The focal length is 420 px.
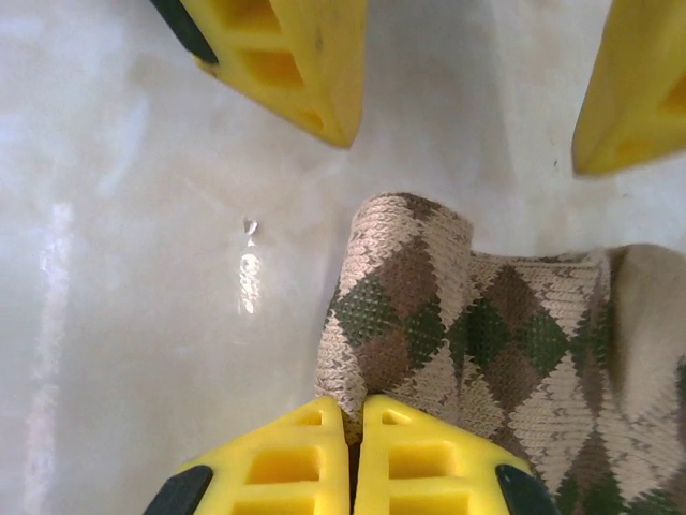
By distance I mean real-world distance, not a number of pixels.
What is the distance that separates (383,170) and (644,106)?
72mm

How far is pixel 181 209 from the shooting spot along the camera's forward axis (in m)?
0.109

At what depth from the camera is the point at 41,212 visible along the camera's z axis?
10.0 cm

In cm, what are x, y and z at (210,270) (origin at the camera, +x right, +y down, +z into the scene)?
(-3.4, 0.2, 10.7)

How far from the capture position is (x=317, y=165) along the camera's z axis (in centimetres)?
12.1

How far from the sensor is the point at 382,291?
90mm

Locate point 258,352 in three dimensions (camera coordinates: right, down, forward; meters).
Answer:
(-0.021, 0.023, 0.106)

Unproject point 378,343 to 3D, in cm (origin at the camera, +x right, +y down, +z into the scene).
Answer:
(0.7, 1.7, 8.8)

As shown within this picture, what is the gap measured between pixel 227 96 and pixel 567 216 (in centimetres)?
11.5

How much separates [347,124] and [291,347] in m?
0.056

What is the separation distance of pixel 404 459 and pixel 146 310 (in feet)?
0.227

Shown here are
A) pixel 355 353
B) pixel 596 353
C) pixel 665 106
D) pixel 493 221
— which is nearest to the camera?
pixel 665 106

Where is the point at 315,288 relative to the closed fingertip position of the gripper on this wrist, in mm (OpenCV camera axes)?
(-8, -28, 20)

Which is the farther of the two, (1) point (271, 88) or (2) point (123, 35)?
(2) point (123, 35)

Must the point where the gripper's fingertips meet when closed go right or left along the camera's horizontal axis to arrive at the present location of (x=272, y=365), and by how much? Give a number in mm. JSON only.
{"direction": "left", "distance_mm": 18}

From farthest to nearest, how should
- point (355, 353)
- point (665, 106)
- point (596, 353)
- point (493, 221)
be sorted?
1. point (493, 221)
2. point (596, 353)
3. point (355, 353)
4. point (665, 106)

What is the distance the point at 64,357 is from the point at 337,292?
2.52 inches

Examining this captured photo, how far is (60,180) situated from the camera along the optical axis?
103mm

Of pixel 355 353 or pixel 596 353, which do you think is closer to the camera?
pixel 355 353

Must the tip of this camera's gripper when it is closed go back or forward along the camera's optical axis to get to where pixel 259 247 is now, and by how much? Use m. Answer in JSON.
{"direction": "forward", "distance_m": 0.019}

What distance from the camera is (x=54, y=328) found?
0.096 m

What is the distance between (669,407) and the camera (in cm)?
11.2

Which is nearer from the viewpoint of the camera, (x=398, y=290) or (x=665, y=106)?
(x=665, y=106)

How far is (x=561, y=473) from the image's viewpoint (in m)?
0.107

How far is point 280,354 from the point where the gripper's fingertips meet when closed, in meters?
0.025

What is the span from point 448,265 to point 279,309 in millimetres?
44

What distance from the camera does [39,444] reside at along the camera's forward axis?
9.1 centimetres
